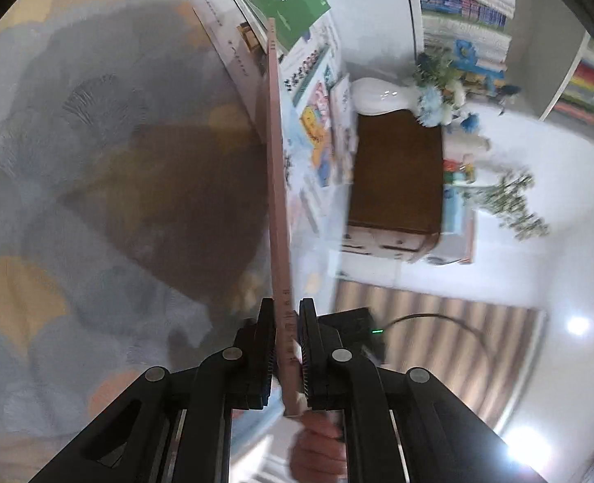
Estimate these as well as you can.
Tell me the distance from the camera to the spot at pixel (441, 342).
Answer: 59.2 inches
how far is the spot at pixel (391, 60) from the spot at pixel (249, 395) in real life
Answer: 24.8 inches
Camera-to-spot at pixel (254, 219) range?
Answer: 9.1 inches
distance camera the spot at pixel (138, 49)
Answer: 3.4 inches
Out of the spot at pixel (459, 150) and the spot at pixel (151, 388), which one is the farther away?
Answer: The spot at pixel (459, 150)
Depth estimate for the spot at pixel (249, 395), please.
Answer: 2.8 inches
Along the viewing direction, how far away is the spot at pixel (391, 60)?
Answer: 17.0 inches
